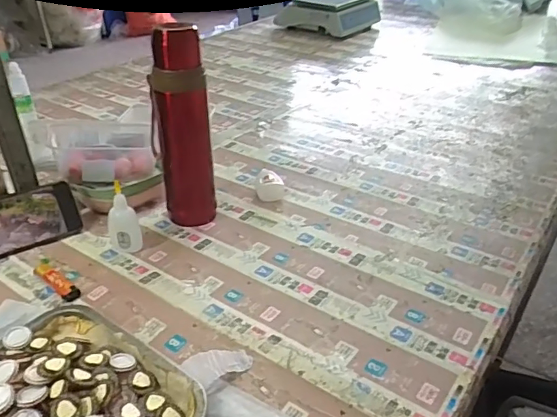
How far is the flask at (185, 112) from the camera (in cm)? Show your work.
Edges: (167, 23), (198, 225)
Actual size ≈ 28.1 cm
Apparent size = √((198 − 167)² + (225 − 23)²) = 204 px
Focal length ≈ 510 px
Depth = focal length × actual size / apparent size = 510 × 28.1 / 204 = 70.2 cm
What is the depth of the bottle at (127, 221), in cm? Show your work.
Edges: (115, 180), (133, 253)
Actual size ≈ 9.9 cm
Apparent size = √((133 − 115)² + (253 − 180)²) = 75 px
Depth = focal length × actual size / apparent size = 510 × 9.9 / 75 = 67.3 cm
